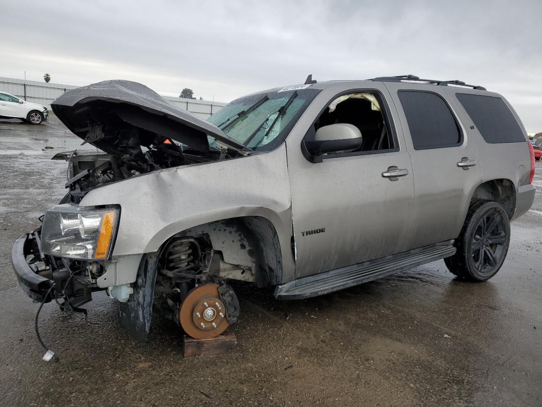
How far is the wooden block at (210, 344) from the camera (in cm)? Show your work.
Opposite edges: (183, 347), (236, 342)
Actual size: about 36.9 cm
Size in pixels = sqrt((236 - 183)^2 + (347 - 342)^2) = 53 px
Focal length: about 420 px
Depth = focal length * actual size / size in pixels = 420 * 36.9 / 53 = 292.4 cm
